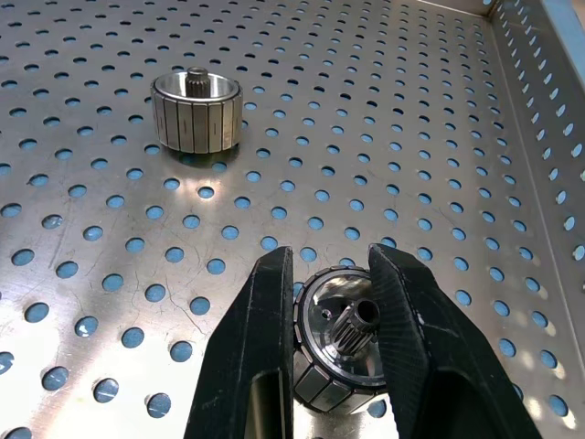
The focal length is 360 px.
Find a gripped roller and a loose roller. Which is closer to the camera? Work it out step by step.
Gripped roller: pixel (341, 342), depth ≈ 8.7 cm
Loose roller: pixel (195, 111), depth ≈ 14.1 cm
Depths: 8.7 < 14.1
Closer: gripped roller
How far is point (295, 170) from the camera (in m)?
0.166
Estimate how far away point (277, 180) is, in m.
0.161
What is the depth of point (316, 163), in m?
0.170
